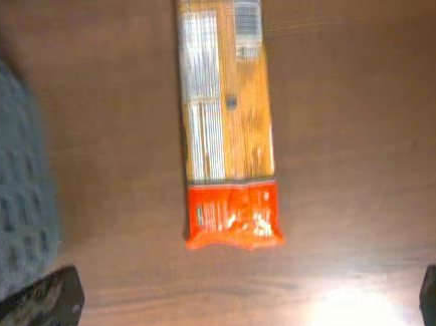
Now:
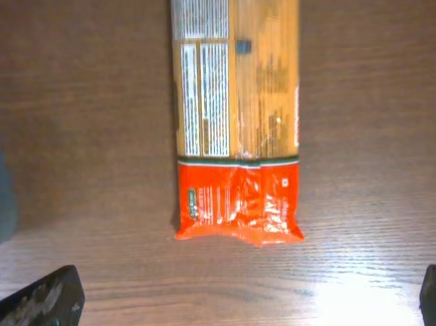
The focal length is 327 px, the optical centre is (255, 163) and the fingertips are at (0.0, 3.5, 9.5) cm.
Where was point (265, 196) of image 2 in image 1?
[253, 206]
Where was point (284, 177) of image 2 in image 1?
[266, 191]
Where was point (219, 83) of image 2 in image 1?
[216, 128]
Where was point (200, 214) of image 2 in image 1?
[205, 224]
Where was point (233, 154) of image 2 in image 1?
[227, 177]
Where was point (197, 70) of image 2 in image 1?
[200, 120]
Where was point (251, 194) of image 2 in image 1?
[242, 205]
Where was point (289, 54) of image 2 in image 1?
[263, 105]
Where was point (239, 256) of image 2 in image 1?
[236, 258]
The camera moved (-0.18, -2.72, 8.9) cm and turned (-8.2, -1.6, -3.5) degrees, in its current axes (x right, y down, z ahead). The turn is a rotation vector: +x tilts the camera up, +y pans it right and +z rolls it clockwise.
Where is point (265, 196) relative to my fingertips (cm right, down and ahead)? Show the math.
In image 1: (253, 206)
Lens distortion: small
Without the rotation = (253, 206) rotated by (8.2, 1.6, 3.5) degrees = (261, 159)
Parallax in y = 159 − 196 = -37 px
Pixels from centre = 159 − 163 = -4 px
Depth = (focal length × move down − pixels from centre × move ahead) / parallax = (327 × (-2.72) − (-4) × 8.9) / (-37) = (-889.44 − (-35.6)) / (-37) = -853.84 / (-37) = 23.1 cm
Right of the camera = (x − centre x) × depth / focal length = (265 − 255) × 23.1 / 327 = 0.7 cm
Down from the camera = (y − centre y) × depth / focal length = (196 − 163) × 23.1 / 327 = 2.3 cm
From the fingertips = (right, down, depth) − fingertips = (0.7, 2.3, 23.1) − (0.0, 3.5, 9.5) = (0.7, -1.2, 13.6) cm
Between the fingers? no
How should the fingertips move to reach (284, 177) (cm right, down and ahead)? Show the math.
In image 1: (266, 191)
Lens distortion: small
Without the rotation = (266, 191) rotated by (8.2, 1.6, 3.5) degrees = (275, 145)
Parallax in y = 145 − 177 = -32 px
Pixels from centre = 145 − 163 = -18 px
Depth = (focal length × move down − pixels from centre × move ahead) / parallax = (327 × (-2.72) − (-18) × 8.9) / (-32) = (-889.44 − (-160.2)) / (-32) = -729.24 / (-32) = 22.8 cm
Right of the camera = (x − centre x) × depth / focal length = (284 − 255) × 22.8 / 327 = 2.0 cm
Down from the camera = (y − centre y) × depth / focal length = (177 − 163) × 22.8 / 327 = 1.0 cm
From the fingertips = (right, down, depth) − fingertips = (2.0, 1.0, 22.8) − (0.0, 3.5, 9.5) = (2.0, -2.5, 13.3) cm
Between the fingers? no
